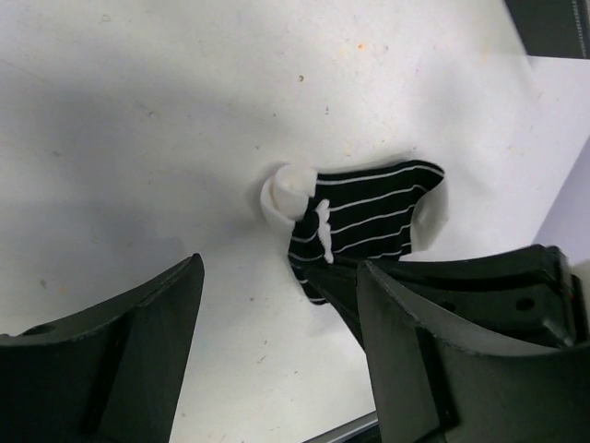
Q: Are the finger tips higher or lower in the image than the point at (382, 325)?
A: higher
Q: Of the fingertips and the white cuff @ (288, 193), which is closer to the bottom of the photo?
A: the fingertips
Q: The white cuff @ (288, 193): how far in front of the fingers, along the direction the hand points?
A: 5.1 centimetres
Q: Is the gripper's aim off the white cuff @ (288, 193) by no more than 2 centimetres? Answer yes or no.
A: yes
